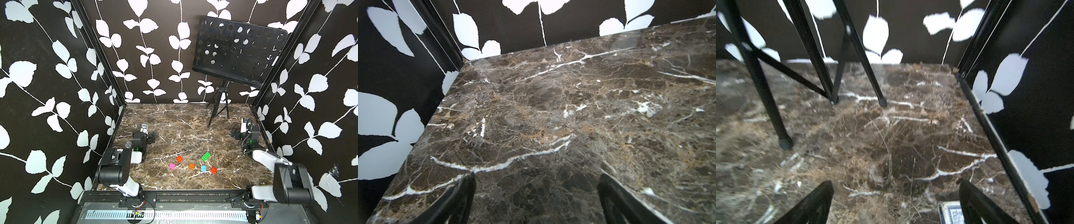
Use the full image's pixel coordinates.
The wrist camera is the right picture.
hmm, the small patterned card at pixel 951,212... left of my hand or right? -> Looks like right.
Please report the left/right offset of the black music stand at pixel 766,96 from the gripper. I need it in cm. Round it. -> Something like 18 centimetres to the left.
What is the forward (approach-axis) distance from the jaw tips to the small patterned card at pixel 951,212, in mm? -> That'd be 42 millimetres.
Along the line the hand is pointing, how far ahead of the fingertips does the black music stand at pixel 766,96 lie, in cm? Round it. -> 10 centimetres ahead.
